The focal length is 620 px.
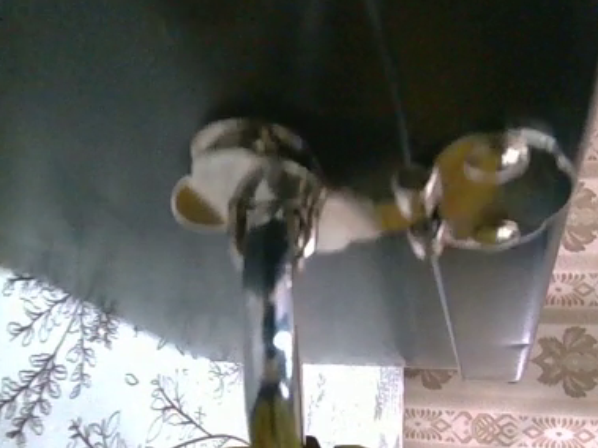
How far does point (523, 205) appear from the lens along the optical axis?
2.61 inches

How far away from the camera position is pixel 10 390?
105 millimetres

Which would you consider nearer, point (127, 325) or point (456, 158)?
point (456, 158)

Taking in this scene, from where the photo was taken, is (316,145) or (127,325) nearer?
(316,145)

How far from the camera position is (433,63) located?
51 millimetres

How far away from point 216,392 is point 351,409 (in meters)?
0.199

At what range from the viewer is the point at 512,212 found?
6.7 centimetres

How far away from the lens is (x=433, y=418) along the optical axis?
24.56 inches

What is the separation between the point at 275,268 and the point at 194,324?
0.260ft

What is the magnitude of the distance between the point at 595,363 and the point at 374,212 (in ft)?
1.960

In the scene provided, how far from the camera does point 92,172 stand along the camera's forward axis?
0.235 feet

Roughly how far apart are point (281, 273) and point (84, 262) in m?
0.051

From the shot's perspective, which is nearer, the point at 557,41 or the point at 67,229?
the point at 557,41

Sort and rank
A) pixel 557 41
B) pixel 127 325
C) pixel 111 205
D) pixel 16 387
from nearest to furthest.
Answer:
pixel 557 41
pixel 111 205
pixel 16 387
pixel 127 325

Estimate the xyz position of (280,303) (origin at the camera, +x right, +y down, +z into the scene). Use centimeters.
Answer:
(-0.2, 0.8, 6.4)

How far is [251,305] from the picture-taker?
64mm

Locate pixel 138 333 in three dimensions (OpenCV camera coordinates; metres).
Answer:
(-0.039, 0.026, 0.145)

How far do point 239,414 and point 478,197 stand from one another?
157 mm

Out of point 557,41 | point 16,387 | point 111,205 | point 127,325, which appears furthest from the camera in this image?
point 127,325

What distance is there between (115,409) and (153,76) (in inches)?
4.00

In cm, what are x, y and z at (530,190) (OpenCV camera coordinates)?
(2.4, -0.3, 6.4)

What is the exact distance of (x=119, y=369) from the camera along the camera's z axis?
137mm

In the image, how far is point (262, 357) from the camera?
64 mm
